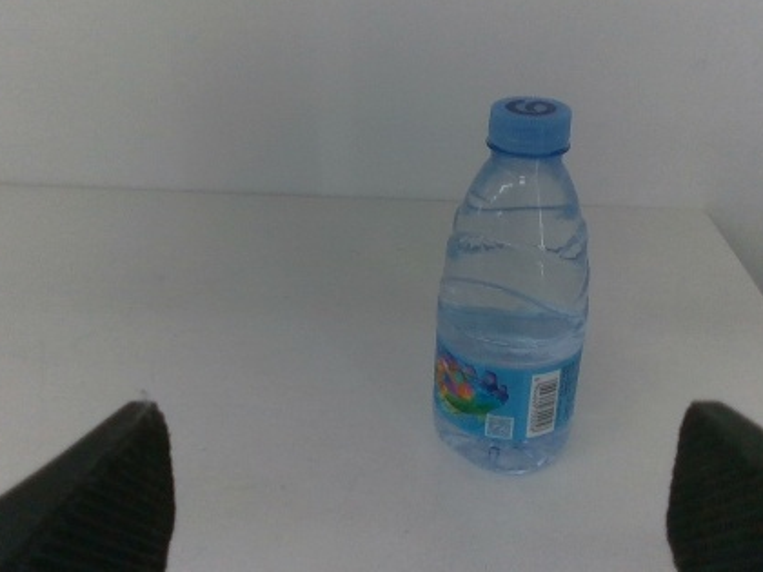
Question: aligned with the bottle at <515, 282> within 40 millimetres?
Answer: Nope.

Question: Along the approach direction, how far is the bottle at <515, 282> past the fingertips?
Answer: About 21.4 centimetres.

